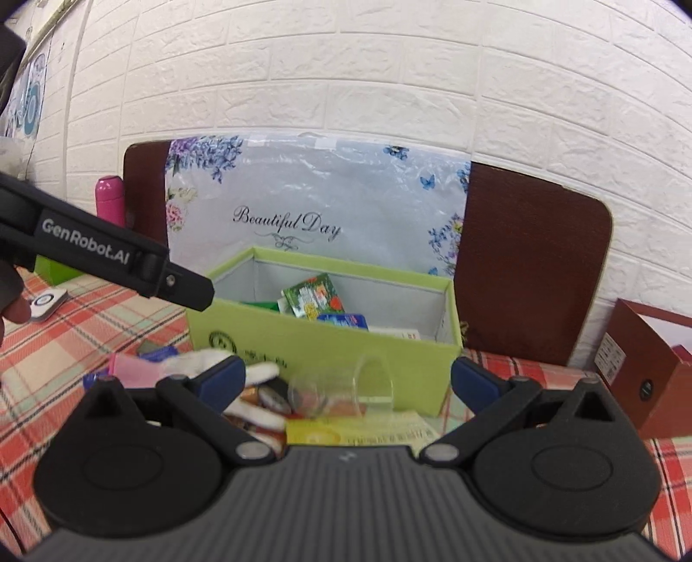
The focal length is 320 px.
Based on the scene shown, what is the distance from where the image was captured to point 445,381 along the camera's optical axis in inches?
10.55

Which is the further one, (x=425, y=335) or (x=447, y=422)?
(x=425, y=335)

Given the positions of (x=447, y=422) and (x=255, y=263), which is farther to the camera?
(x=255, y=263)

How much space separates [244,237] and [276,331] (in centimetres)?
23.5

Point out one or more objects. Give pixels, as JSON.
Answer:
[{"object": "clear cup", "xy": [341, 384]}]

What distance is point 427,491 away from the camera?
4.3 cm

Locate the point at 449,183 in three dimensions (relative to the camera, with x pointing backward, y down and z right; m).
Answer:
(-0.364, -0.119, 0.124)

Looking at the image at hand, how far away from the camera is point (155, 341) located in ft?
1.15

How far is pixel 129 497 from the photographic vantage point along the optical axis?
33mm

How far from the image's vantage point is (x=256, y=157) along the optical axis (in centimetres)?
42.4

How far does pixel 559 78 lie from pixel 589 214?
0.19m

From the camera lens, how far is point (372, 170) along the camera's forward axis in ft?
1.27

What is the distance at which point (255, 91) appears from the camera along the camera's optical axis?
41.5 centimetres

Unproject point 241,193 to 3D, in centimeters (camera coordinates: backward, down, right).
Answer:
(-44.7, -13.0, -15.7)

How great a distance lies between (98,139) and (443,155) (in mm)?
765

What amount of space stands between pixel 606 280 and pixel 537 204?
0.17 m

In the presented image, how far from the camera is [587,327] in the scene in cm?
37.8

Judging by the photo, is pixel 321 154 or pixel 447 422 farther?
pixel 321 154
